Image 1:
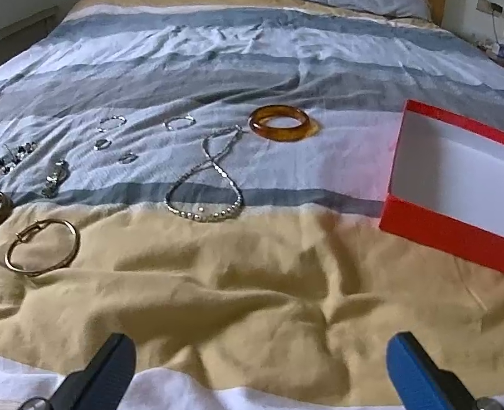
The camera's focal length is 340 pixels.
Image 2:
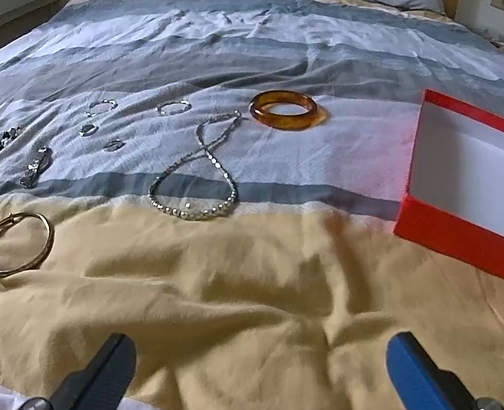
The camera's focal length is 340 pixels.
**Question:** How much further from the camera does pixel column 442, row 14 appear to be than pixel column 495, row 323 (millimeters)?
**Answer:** 1016 mm

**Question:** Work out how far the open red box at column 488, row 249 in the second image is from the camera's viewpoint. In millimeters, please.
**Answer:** 195 mm

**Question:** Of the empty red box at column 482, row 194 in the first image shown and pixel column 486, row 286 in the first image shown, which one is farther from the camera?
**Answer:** the empty red box at column 482, row 194 in the first image shown

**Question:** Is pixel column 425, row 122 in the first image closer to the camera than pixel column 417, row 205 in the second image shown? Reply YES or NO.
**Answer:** NO

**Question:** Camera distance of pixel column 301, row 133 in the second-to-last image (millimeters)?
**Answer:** 392 mm

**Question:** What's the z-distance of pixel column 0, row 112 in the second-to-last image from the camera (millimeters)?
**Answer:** 503 mm

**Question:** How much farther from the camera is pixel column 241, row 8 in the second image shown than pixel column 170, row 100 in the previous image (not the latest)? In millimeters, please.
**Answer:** 413 mm

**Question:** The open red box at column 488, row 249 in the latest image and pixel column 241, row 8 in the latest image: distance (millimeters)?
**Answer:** 927 mm

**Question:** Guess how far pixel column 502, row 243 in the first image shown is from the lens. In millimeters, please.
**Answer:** 217 mm

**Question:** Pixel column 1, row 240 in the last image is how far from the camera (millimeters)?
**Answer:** 220 mm

